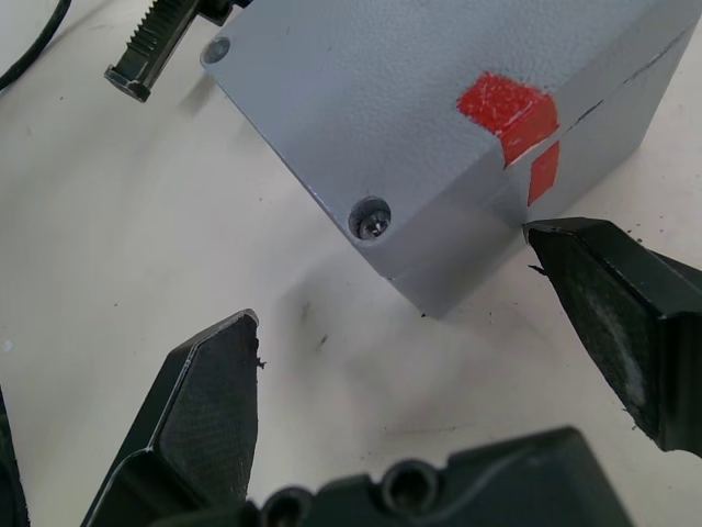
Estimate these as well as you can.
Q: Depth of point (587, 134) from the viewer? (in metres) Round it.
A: Maybe 0.09 metres.
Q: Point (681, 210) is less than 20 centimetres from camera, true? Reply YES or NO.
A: YES
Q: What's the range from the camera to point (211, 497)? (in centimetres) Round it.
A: Depth: 7 centimetres.
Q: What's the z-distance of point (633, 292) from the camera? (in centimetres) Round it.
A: That's 7 centimetres.
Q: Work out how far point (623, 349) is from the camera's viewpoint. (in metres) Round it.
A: Estimated at 0.07 metres.
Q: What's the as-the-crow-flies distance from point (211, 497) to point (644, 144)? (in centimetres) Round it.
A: approx 13 centimetres
